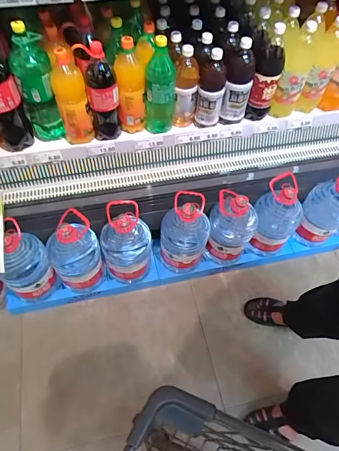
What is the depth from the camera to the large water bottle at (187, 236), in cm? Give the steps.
Opposite edges: (186, 190), (183, 272)
Actual size parallel to the image plane ≈ 26.1 cm
Size in pixels = sqrt((186 - 183)^2 + (272 - 190)^2) = 82 px
Focal length ≈ 330 px
Depth = focal length * actual size / size in pixels = 330 * 26.1 / 82 = 105.0 cm
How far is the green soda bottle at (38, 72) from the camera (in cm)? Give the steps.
Opposite edges: (17, 19), (52, 141)
Actual size parallel to the image plane ≈ 34.6 cm
Size in pixels = sqrt((52 - 17)^2 + (141 - 19)^2) = 127 px
Depth = focal length * actual size / size in pixels = 330 * 34.6 / 127 = 89.9 cm
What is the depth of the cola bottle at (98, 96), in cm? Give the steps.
Opposite edges: (90, 42), (116, 138)
Actual size parallel to the image plane ≈ 27.6 cm
Size in pixels = sqrt((116 - 90)^2 + (138 - 42)^2) = 99 px
Depth = focal length * actual size / size in pixels = 330 * 27.6 / 99 = 92.0 cm
